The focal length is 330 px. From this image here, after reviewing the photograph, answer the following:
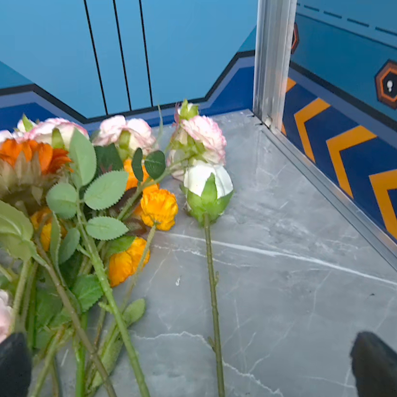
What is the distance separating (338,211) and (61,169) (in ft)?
0.91

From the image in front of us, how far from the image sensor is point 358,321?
263mm

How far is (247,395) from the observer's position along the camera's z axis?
0.751 feet

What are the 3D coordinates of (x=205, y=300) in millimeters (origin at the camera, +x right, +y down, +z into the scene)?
(5, 77, 279)

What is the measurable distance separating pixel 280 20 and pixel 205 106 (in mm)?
170

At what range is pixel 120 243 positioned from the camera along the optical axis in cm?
29.9

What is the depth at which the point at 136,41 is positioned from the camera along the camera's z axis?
0.45m

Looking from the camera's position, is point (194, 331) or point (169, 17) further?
point (169, 17)

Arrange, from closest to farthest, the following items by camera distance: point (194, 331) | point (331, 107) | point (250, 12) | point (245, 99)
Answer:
point (194, 331), point (331, 107), point (250, 12), point (245, 99)

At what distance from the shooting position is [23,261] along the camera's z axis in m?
0.28

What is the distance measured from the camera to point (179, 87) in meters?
0.51

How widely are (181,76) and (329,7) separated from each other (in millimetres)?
225

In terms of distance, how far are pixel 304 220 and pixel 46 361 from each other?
251 mm

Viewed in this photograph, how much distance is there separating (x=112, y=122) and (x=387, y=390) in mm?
320

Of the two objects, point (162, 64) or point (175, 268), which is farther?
point (162, 64)

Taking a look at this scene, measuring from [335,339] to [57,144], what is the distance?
0.987ft

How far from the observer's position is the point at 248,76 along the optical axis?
0.54 m

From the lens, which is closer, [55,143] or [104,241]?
[104,241]

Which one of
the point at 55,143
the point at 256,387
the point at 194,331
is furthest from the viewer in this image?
the point at 55,143

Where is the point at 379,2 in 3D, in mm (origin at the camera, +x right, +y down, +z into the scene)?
(187, -191, 325)

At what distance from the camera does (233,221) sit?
0.34 metres

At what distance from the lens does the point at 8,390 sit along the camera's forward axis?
0.289 ft

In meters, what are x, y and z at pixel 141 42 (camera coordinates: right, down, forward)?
(-0.083, -0.214, 0.453)
